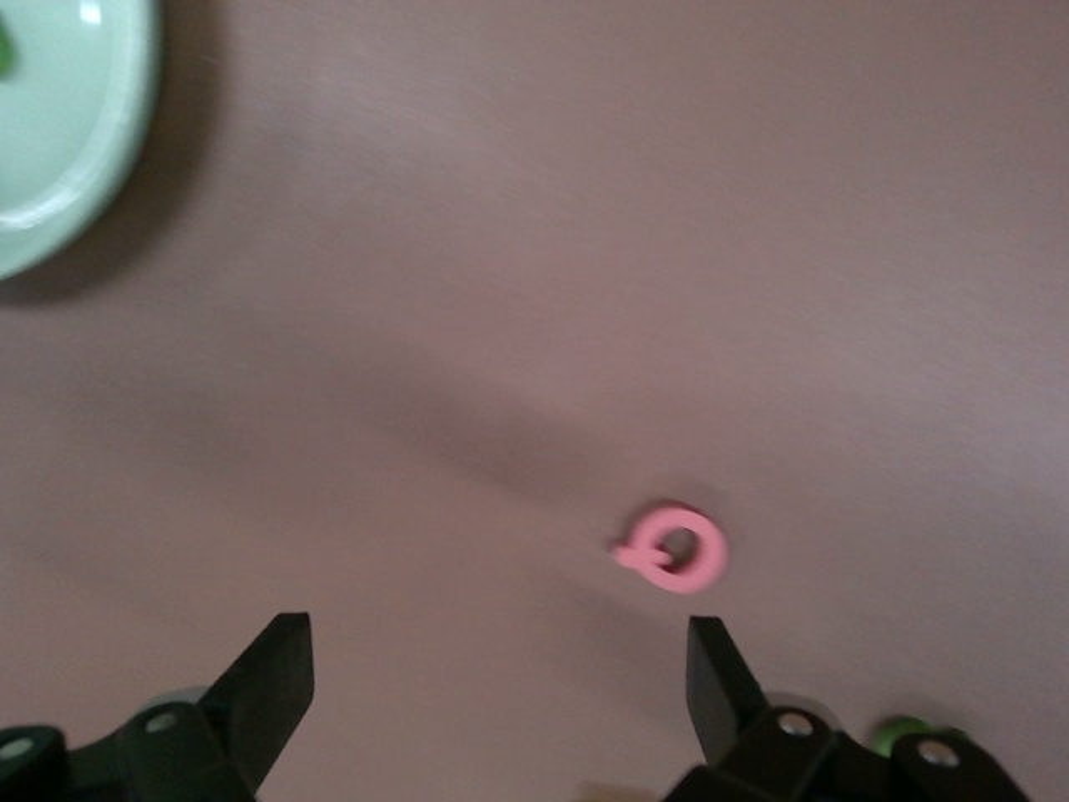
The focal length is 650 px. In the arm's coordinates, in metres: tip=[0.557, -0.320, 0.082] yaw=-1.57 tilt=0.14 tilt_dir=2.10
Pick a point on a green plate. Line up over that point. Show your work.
Green plate: pixel (79, 59)
Going straight down, the gripper lands at: (541, 531)
Offset right in the picture ≈ -0.167 m
Offset up in the picture ≈ 0.178 m
Picture right, in the arm's axes = (cos(yaw), sin(yaw)) = (cos(-1.57), sin(-1.57)) = (0.001, -1.000)
Picture up, in the arm's axes = (-sin(yaw), cos(yaw)) = (1.000, 0.001)
Move = offset right × picture right + offset up × picture up = -0.167 × (0.001, -1.000) + 0.178 × (1.000, 0.001) = (0.178, 0.167) m
New position = tip + move = (0.557, -0.320) + (0.178, 0.167) = (0.735, -0.153) m
Length of the move = √(0.178² + 0.167²) = 0.244 m
Lined up already (within 0.02 m)? 0.244 ≥ 0.02, so no
